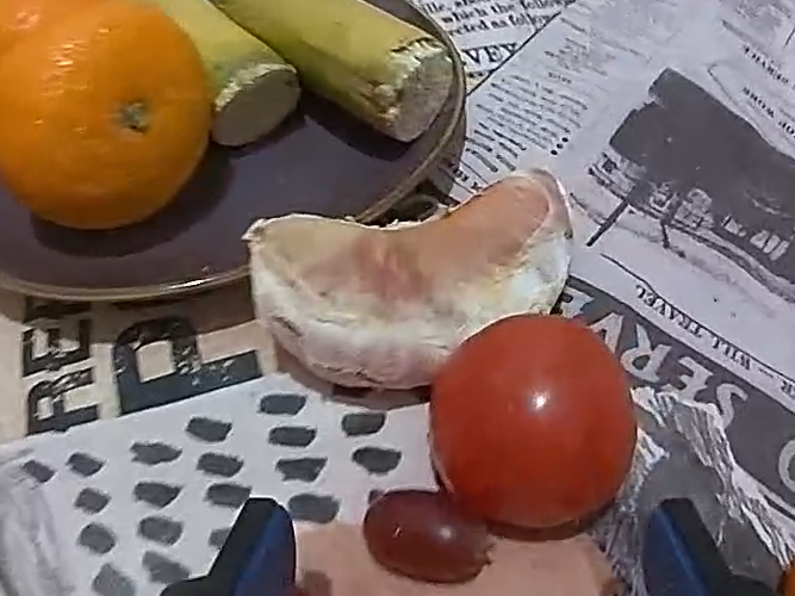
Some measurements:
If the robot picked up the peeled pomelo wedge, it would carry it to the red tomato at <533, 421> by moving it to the right in the frame.
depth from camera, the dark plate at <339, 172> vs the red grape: farther
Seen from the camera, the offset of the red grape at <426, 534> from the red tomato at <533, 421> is 2.2 cm left, 2.5 cm down and 0.5 cm forward.
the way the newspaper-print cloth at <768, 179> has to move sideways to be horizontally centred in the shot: left.
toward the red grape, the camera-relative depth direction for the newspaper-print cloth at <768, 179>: closer
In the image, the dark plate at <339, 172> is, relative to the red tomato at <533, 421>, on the left.
